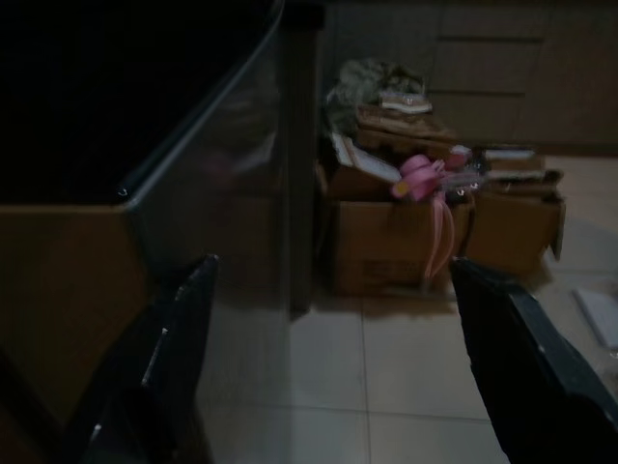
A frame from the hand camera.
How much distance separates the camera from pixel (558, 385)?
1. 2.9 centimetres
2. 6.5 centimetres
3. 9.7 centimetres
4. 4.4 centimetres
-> 2
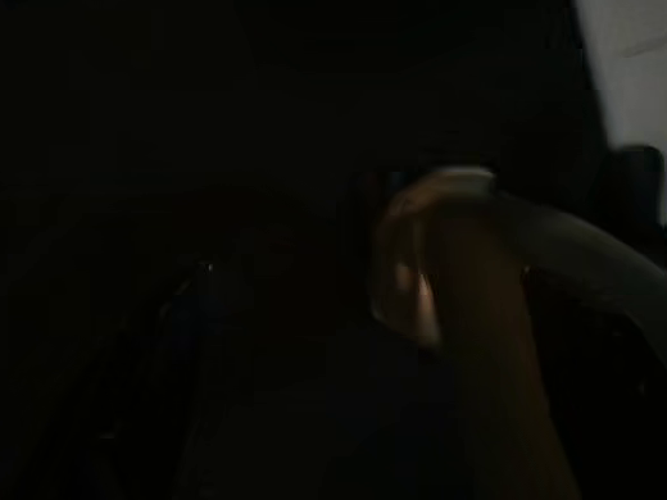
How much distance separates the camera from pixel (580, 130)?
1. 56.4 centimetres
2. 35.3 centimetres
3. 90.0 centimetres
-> 1
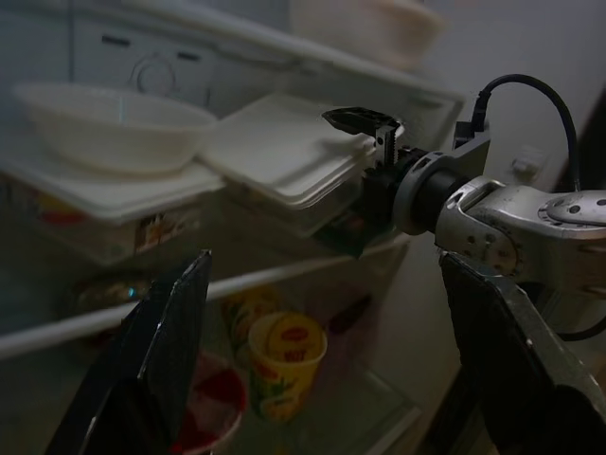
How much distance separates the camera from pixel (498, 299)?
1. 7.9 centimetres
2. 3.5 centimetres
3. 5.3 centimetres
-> 1
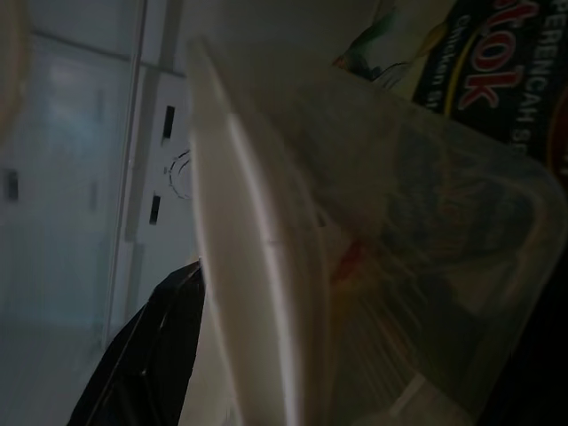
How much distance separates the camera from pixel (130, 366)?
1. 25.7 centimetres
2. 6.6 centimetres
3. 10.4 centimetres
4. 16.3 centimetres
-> 2
